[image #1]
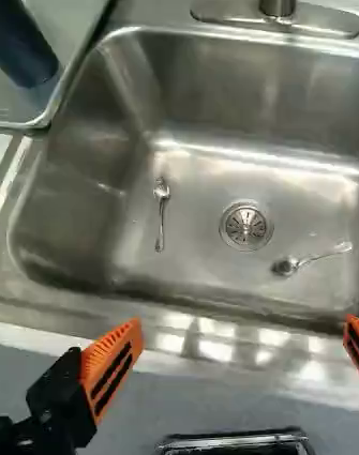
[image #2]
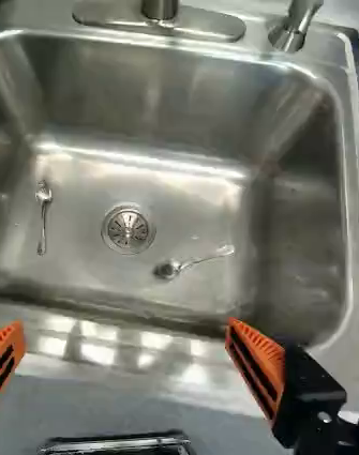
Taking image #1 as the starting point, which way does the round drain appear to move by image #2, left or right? Left
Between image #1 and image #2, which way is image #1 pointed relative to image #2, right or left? Left
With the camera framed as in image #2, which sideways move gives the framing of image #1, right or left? Left
